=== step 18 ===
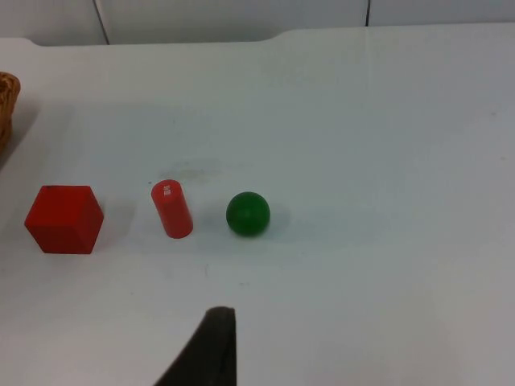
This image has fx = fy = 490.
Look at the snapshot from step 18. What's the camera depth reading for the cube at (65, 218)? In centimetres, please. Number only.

45.5

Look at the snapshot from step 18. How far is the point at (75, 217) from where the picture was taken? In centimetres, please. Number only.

45.6

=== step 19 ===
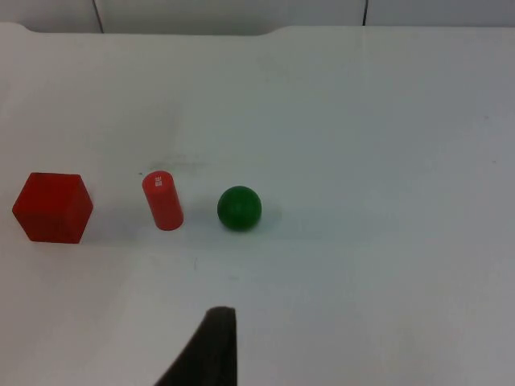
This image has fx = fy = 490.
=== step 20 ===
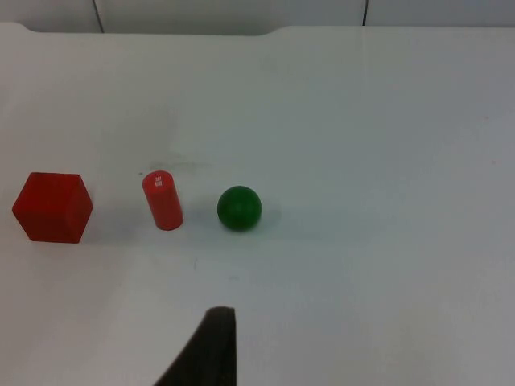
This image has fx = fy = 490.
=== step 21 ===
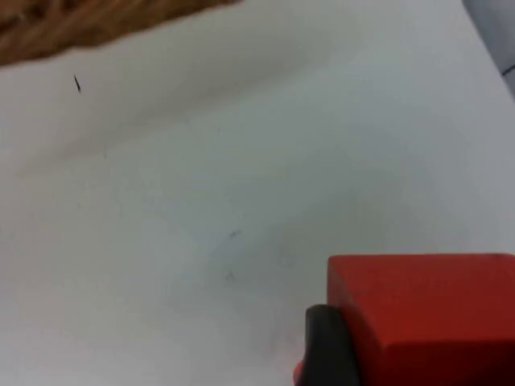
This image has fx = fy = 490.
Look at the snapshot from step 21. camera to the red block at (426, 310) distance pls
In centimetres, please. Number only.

8.9

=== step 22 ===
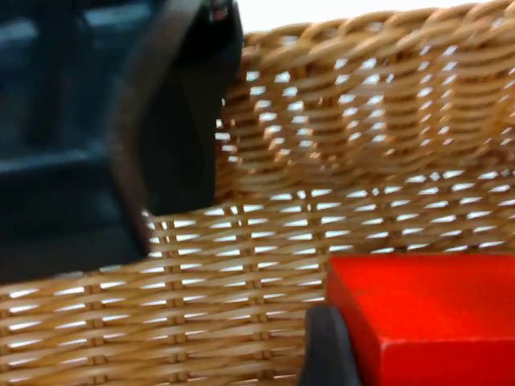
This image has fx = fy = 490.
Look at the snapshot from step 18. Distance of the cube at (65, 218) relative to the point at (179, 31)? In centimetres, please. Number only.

40.8

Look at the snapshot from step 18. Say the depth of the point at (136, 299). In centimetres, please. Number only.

44.8

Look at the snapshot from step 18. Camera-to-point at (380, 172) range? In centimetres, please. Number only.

52.9

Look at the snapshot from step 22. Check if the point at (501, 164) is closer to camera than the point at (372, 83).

no

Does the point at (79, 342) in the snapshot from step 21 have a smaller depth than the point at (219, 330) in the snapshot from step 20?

no

